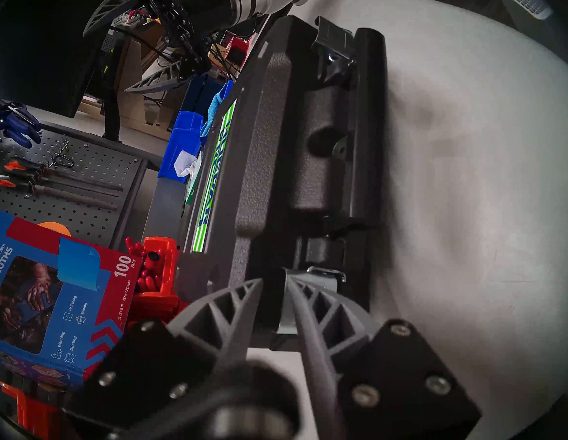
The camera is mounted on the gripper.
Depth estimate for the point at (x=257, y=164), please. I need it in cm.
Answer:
That's 14.5 centimetres.
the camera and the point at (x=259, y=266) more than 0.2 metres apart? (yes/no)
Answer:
no
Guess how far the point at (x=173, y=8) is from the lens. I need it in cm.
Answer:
25.6 centimetres.
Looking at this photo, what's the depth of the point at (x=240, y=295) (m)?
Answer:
Around 0.106 metres.
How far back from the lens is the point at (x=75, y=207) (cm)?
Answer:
That's 48.1 centimetres.
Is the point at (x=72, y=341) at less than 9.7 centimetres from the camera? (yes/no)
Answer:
no
